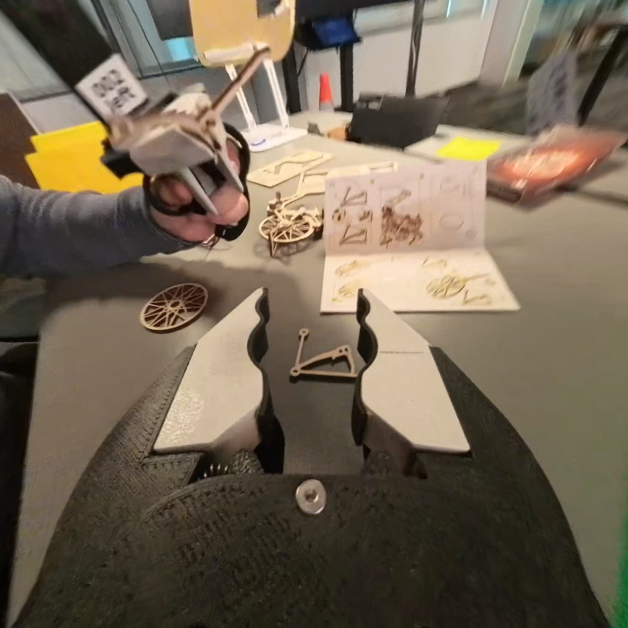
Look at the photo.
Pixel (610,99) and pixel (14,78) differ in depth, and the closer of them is pixel (14,78).
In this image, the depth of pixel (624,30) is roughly 1.48 m.
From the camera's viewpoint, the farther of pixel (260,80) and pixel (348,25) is pixel (260,80).
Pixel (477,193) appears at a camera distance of 0.27 m.
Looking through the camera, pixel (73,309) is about 0.28 m away.
